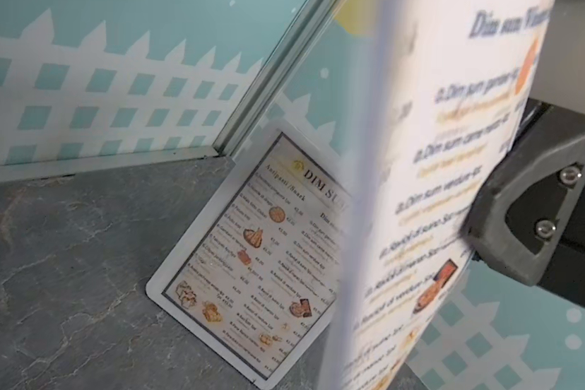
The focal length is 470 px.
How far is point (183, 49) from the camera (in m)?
0.591
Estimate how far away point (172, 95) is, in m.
0.645
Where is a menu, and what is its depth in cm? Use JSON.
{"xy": [252, 285], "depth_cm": 47.9}
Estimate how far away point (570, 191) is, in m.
0.183
